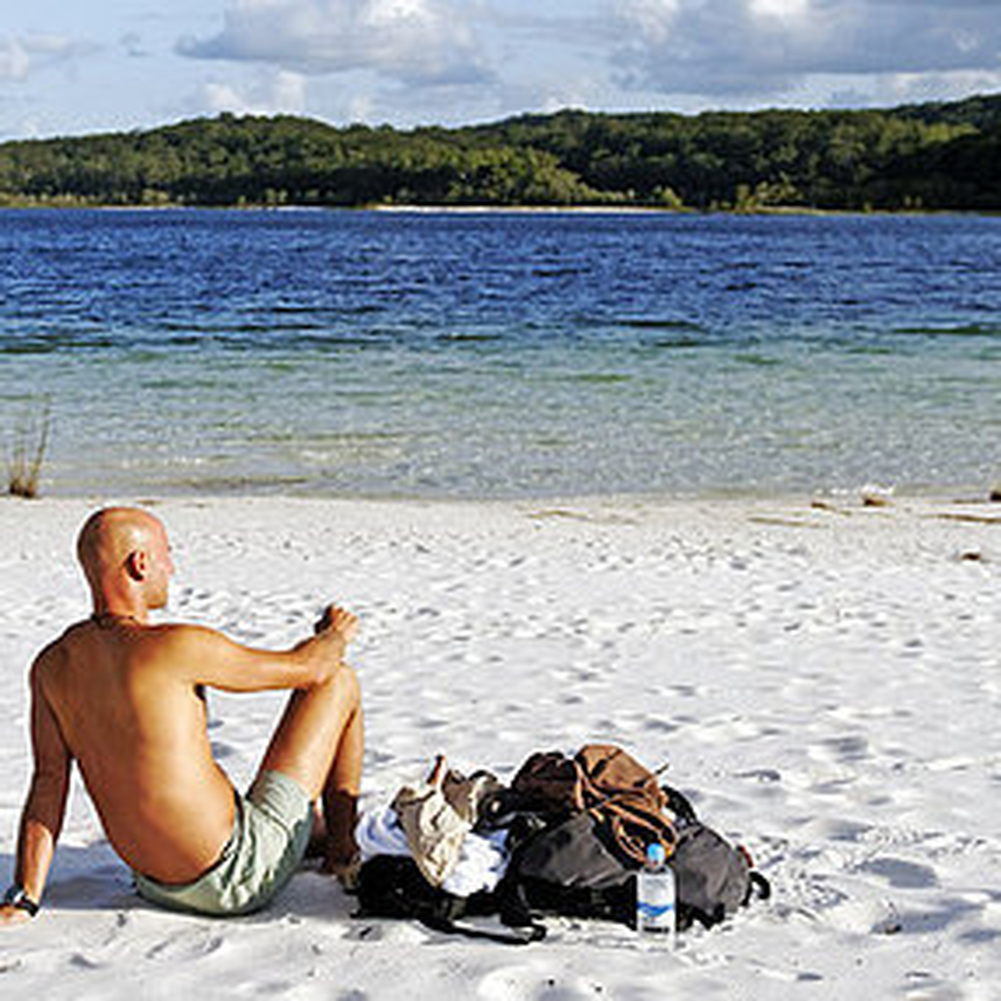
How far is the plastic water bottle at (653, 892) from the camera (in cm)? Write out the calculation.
Opposite edges: (656, 842), (656, 941)
True size ≈ 26.5 cm
Size in the image = 941 - 842 = 99 px
Focal length ≈ 1700 px
Depth = focal length · true size / size in the image = 1700 · 26.5 / 99 = 455.1 cm
